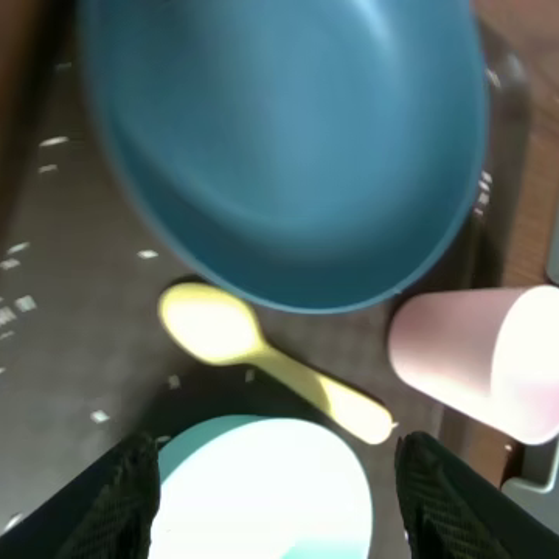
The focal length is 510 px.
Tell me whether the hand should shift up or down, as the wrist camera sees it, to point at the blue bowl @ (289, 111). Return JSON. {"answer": "up"}
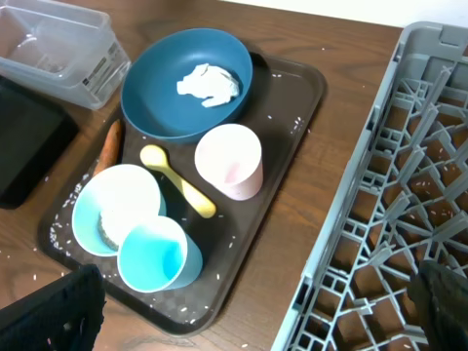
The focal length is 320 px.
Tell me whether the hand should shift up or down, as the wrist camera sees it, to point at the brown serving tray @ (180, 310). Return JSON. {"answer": "down"}
